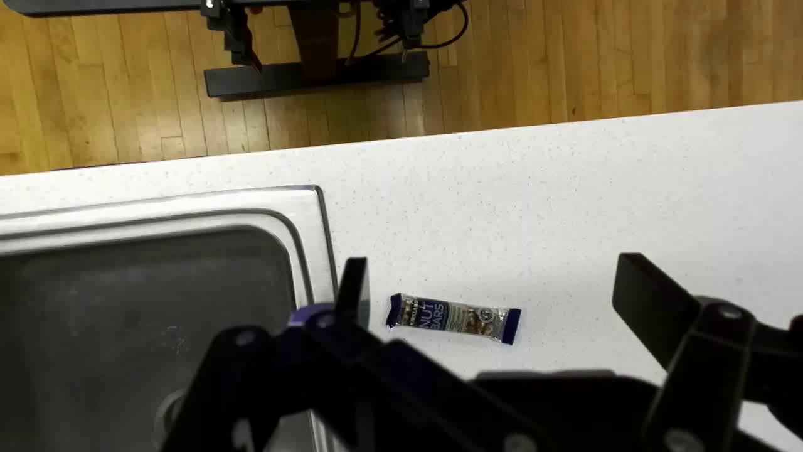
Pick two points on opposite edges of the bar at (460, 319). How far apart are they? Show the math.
Physical size ≈ 16.2 cm
Endpoints: (389, 309), (517, 327)
Size in pixels = √((517 - 389)² + (327 - 309)²) = 129 px
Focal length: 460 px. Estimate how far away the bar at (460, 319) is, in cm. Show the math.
Depth = focal length · physical size / size in pixels = 460 · 16.2 / 129 = 57.8 cm
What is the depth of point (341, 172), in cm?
52.4
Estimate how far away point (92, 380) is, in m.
0.627
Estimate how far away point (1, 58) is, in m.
1.216
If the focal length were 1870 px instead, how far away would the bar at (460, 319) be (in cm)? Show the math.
Depth = focal length · physical size / size in pixels = 1870 · 16.2 / 129 = 234.8 cm
